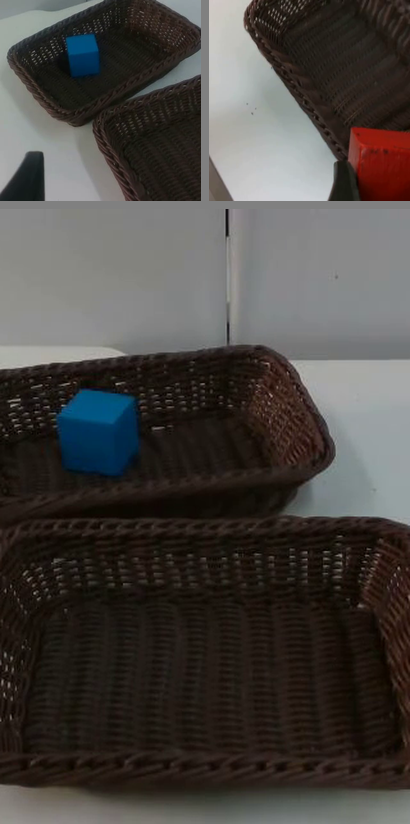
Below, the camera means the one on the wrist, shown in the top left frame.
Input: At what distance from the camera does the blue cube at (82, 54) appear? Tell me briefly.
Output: It's 52.8 cm away.
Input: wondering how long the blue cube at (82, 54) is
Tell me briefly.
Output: Maybe 7.0 cm.
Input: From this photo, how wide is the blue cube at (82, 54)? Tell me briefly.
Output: Approximately 4.9 cm.
